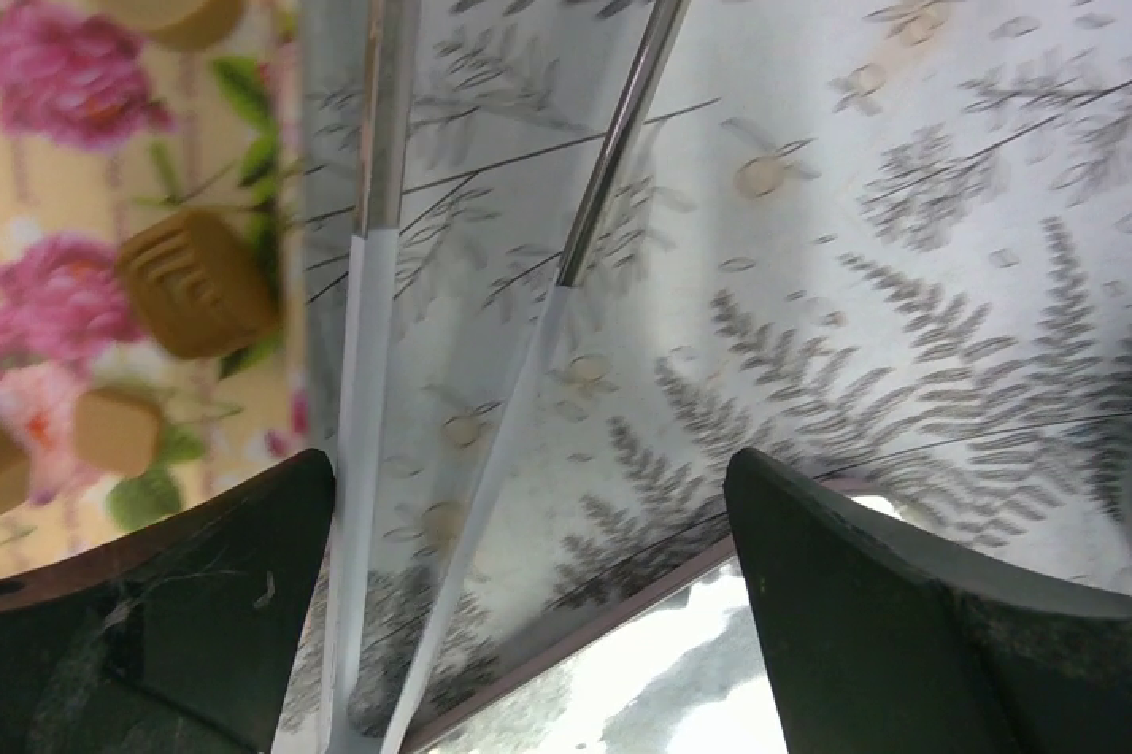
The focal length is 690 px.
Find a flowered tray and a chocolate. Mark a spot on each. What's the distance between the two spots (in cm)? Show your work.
Flowered tray: at (48, 130), depth ≈ 14.4 cm
Chocolate: at (197, 289), depth ≈ 13.1 cm
Difference in the image plane ≈ 5.3 cm
Depth difference = 14.4 - 13.1 = 1.3 cm
Straight-line distance = sqrt(difference in the image plane^2 + depth difference^2) = sqrt(5.3^2 + 1.3^2) = 5.5 cm
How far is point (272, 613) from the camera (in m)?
0.114
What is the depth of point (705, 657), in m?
0.180
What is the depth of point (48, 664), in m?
0.063
